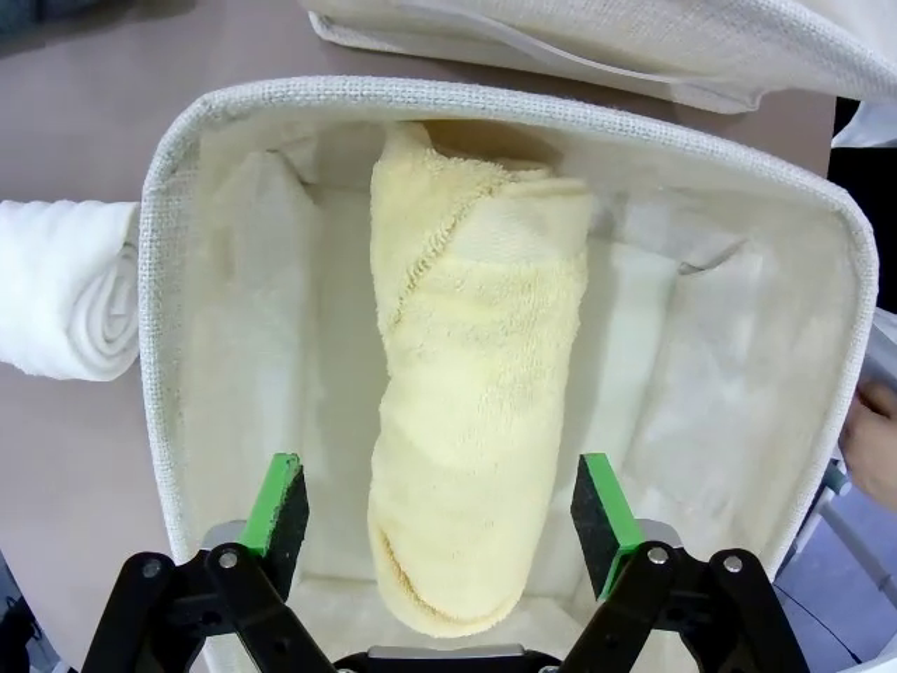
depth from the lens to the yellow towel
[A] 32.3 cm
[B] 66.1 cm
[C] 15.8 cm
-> C
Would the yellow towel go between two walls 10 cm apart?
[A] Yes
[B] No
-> A
